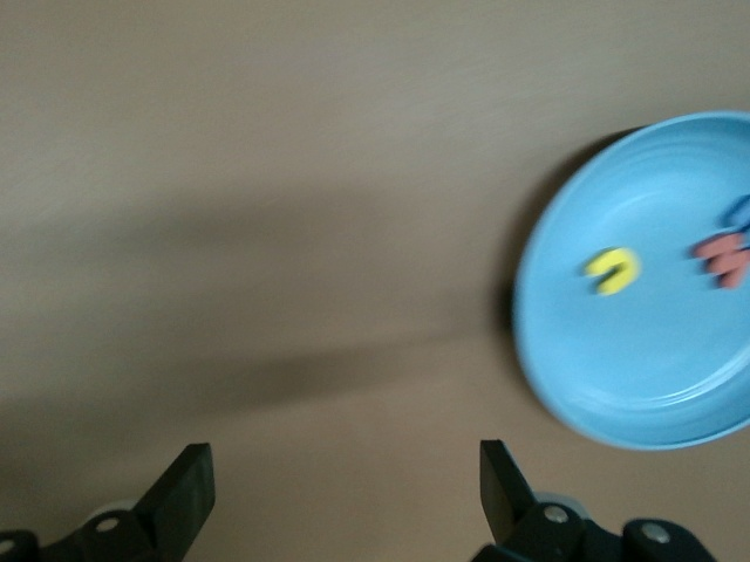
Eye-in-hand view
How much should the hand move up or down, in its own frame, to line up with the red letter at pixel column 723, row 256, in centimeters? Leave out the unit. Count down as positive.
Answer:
-6.3
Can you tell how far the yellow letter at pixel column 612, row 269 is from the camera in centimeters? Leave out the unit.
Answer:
26.5
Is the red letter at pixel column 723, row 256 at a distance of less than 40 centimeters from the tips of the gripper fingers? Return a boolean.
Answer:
True
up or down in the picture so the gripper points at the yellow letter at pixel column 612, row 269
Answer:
up
